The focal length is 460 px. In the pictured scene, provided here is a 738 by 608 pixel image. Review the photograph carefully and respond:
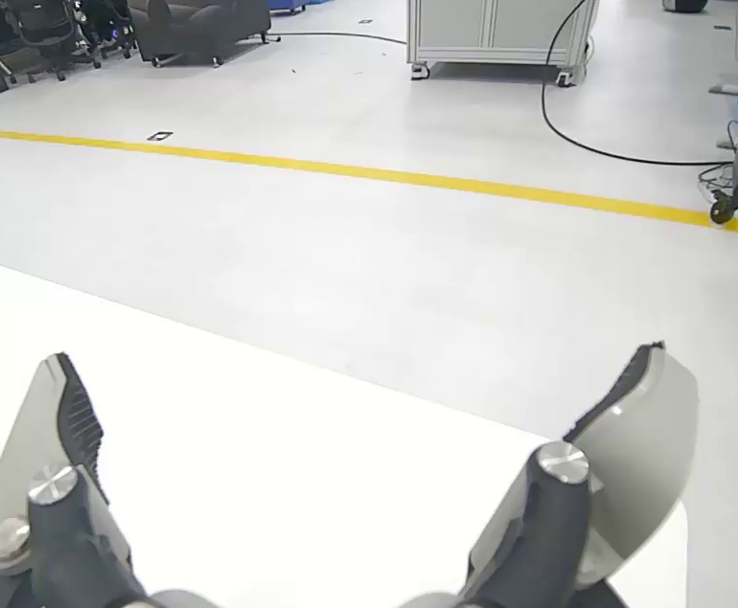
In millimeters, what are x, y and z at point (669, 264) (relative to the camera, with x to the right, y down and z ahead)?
(906, -119, 1423)

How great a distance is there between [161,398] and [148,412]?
15mm

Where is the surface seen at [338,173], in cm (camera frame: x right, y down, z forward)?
(-13.8, -55.9, 198.3)

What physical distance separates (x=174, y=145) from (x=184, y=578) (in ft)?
7.818

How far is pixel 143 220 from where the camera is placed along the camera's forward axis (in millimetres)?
1760

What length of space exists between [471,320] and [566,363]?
268 mm

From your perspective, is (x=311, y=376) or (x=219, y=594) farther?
(x=311, y=376)

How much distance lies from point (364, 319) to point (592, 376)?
1.968ft

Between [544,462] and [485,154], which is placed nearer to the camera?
[544,462]

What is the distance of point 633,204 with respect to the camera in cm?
169.3

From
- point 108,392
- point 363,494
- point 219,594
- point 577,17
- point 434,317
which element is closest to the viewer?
point 219,594

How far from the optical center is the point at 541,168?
1939mm

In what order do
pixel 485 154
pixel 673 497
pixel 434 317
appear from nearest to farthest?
1. pixel 673 497
2. pixel 434 317
3. pixel 485 154

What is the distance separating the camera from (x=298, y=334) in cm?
127.6

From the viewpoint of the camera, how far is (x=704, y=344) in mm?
1179

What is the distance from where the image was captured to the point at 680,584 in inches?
9.90

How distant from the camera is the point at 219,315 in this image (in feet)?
4.411

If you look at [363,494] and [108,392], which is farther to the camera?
[108,392]

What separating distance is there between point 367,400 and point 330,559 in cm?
12.1

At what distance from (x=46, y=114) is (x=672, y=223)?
11.153 ft

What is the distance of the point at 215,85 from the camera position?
2939mm

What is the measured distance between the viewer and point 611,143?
207.7cm

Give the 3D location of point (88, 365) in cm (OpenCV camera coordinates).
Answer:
(-26.3, 5.7, 40.2)
